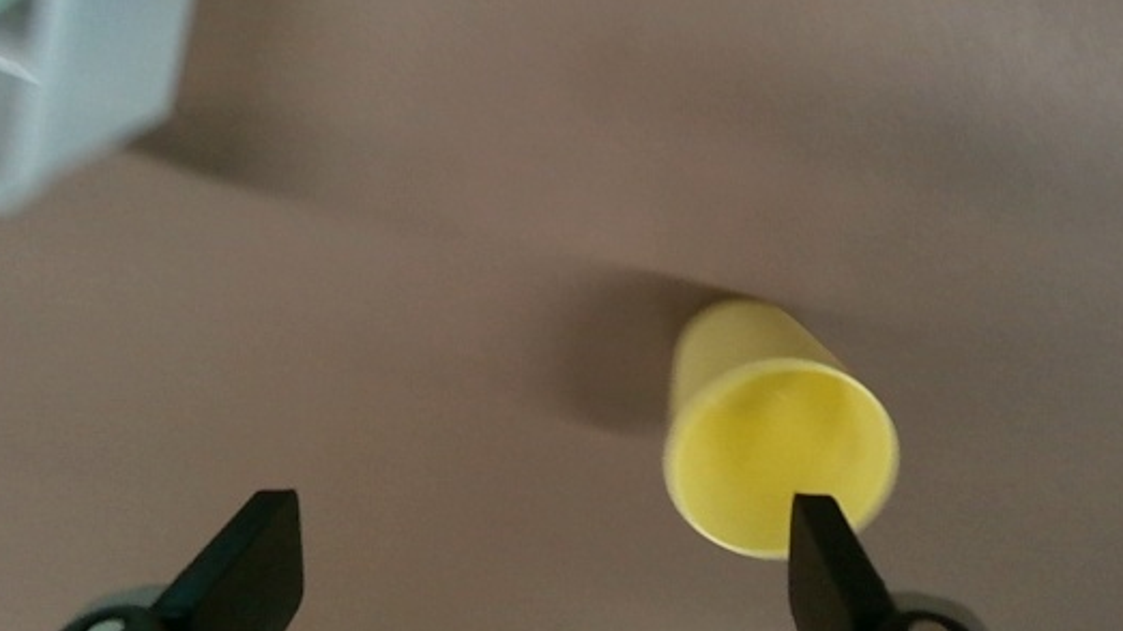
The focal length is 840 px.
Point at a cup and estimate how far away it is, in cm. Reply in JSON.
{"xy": [774, 423], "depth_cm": 34.0}
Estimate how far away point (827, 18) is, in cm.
31.8
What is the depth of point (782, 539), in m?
0.296
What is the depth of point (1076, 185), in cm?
33.6
